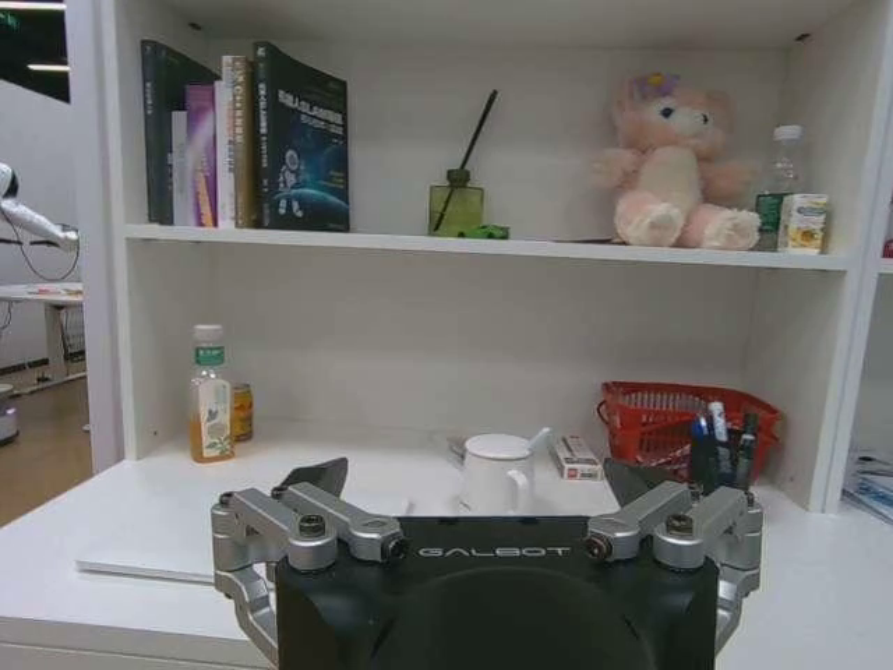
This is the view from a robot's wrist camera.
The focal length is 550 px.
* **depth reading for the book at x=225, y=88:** 749 mm
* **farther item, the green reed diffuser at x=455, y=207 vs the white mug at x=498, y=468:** the green reed diffuser
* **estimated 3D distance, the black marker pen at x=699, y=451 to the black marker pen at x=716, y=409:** 76 mm
